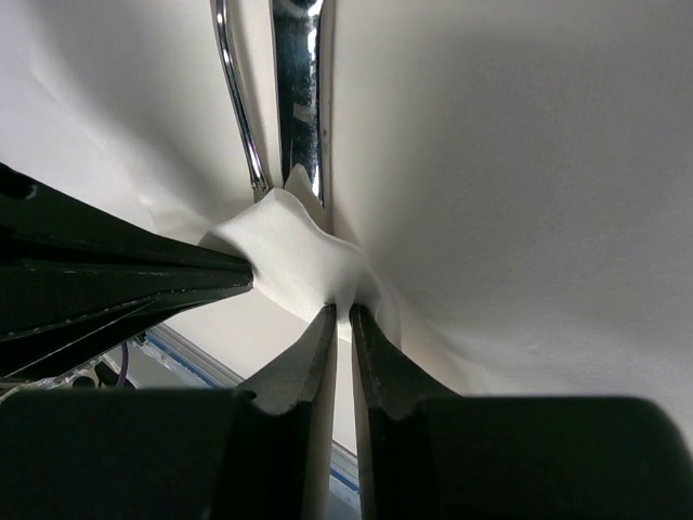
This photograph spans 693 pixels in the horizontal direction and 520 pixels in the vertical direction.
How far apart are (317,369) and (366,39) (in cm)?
7.1

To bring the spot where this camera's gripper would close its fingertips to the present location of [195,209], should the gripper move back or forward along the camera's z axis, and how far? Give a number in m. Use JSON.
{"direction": "forward", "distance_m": 0.039}

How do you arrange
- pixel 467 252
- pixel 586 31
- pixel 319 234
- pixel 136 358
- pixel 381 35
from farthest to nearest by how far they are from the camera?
pixel 136 358, pixel 319 234, pixel 467 252, pixel 381 35, pixel 586 31

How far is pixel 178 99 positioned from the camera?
14.6cm

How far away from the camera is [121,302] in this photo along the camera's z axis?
0.123 m

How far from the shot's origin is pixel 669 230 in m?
0.077

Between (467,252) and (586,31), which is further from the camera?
(467,252)

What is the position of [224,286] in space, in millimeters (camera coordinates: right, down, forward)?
(-49, 11, 169)

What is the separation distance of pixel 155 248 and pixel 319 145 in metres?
0.061

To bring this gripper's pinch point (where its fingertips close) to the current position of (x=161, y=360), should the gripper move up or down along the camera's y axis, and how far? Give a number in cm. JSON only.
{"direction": "down", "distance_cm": 9.0}

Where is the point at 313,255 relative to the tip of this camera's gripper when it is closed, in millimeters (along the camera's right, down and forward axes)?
(-11, -19, 8)

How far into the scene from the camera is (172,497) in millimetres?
29

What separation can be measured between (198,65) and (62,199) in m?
0.056

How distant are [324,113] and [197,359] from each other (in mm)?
311

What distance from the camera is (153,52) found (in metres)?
0.137

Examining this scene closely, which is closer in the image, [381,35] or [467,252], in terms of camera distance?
[381,35]

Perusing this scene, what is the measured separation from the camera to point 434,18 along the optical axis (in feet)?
0.258

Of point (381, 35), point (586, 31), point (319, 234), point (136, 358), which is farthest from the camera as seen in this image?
point (136, 358)

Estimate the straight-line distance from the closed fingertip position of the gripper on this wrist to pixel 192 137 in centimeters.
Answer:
8.4

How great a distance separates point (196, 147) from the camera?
0.520ft

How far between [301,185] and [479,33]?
0.077 meters

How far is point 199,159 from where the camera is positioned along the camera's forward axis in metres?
0.162

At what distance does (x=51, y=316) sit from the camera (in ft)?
0.345

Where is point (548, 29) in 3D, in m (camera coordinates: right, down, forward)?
(0.033, -0.038, 0.069)

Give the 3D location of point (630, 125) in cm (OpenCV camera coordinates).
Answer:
(4.8, -2.3, 7.0)

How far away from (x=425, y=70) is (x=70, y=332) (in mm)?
122
